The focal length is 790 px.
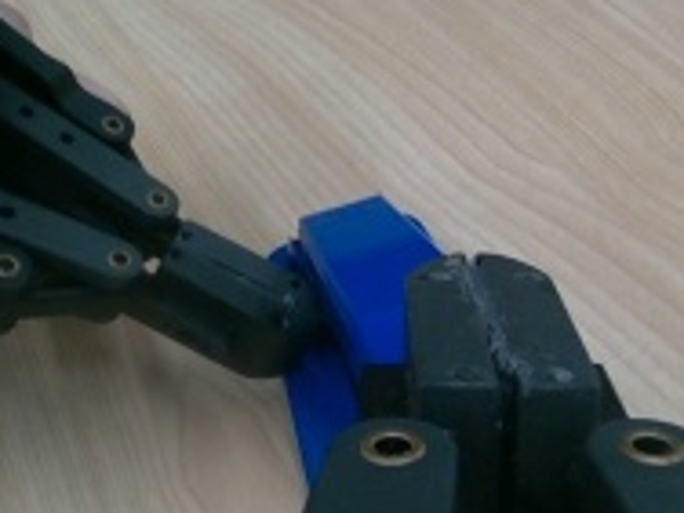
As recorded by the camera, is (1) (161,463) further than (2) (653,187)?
No

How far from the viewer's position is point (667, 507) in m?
0.061

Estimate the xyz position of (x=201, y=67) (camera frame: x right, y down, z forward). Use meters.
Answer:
(-0.054, -0.074, 0.320)

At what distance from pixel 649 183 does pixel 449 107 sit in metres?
0.077

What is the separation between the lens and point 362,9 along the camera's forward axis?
0.335 metres

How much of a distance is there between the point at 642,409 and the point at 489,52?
16.4 centimetres

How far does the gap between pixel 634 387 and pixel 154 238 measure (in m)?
0.121

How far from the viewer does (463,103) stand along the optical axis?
0.921 ft

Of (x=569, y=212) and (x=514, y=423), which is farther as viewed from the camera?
(x=569, y=212)

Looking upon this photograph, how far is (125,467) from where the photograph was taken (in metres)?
0.198

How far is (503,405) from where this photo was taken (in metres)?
0.077

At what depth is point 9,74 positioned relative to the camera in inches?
7.26

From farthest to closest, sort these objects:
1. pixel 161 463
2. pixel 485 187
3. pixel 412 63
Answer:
1. pixel 412 63
2. pixel 485 187
3. pixel 161 463

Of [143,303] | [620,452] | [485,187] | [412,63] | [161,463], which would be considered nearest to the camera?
[620,452]

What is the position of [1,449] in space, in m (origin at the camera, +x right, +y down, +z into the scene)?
(-0.086, 0.049, 0.207)

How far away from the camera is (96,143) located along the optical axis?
0.183 metres

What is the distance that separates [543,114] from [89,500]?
18.6cm

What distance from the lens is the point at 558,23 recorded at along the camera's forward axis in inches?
12.15

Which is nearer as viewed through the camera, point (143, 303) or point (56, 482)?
point (143, 303)

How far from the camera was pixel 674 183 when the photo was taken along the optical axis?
9.35 inches

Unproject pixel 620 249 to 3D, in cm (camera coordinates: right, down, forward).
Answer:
(8.1, -0.2, 22.3)

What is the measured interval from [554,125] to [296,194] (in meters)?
0.090

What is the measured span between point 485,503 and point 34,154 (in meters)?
0.139
